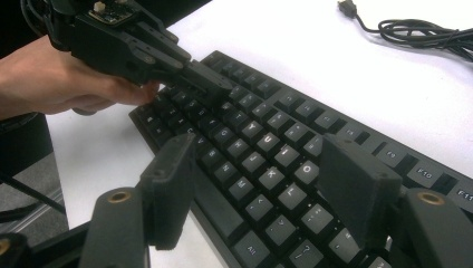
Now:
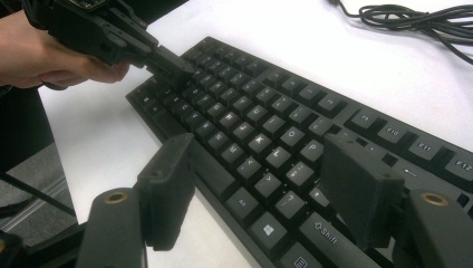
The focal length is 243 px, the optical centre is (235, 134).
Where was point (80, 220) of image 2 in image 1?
hidden
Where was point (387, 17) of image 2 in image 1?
[410, 33]
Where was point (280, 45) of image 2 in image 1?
[292, 61]
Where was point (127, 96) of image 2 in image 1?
[131, 114]
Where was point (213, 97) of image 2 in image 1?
[220, 120]
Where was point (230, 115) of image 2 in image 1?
[239, 143]
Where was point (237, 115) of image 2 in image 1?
[246, 143]
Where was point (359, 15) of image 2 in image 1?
[379, 30]
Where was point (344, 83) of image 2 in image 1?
[363, 107]
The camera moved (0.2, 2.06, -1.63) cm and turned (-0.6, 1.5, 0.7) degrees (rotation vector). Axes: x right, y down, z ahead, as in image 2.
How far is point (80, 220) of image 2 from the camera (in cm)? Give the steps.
Same point in image 1: hidden, so can't triangulate
Depth by eye ≈ 20.0 cm
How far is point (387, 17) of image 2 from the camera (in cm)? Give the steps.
Same point in image 1: (410, 33)
Lens distortion: small
Without the rotation = (410, 33) rotated by (0.6, -1.5, -0.7) degrees = (400, 30)
Parallax in x = 400 − 387 = 13 px
Pixels from centre = 400 − 235 = 165 px
Depth = (focal length × move right − pixels from centre × move ahead) ÷ parallax = (243 × 0.2 − 165 × (-1.63)) ÷ 13 = (48.6 − (-268.95)) ÷ 13 = 317.55 ÷ 13 = 24.4 cm
